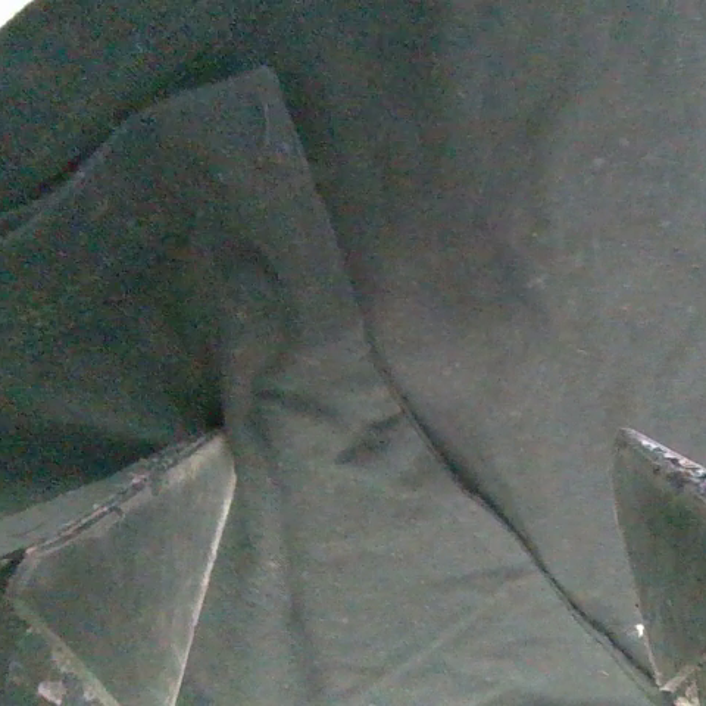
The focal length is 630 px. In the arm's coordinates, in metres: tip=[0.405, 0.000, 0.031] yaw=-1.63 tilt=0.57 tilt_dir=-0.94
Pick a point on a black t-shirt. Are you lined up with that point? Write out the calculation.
Black t-shirt: at (505, 250)
Going straight down, the gripper lands at: (385, 401)
Offset right in the image ≈ 0.032 m
Offset up in the image ≈ 0.036 m
Image right, in the arm's axes = (cos(yaw), sin(yaw)) = (cos(-1.63), sin(-1.63)) = (-0.059, -0.998)
Image up, in the arm's axes = (-sin(yaw), cos(yaw)) = (0.998, -0.059)
Move = offset right · image right + offset up · image up = 0.032 · (-0.059, -0.998) + 0.036 · (0.998, -0.059) = (0.034, -0.034) m
Target = tip + move = (0.405, 0.000) + (0.034, -0.034) = (0.439, -0.034) m
Length of the move = √(0.034² + (-0.034)²) = 0.048 m
Lined up (within 0.02 m)? 0.048 ≥ 0.02, so no
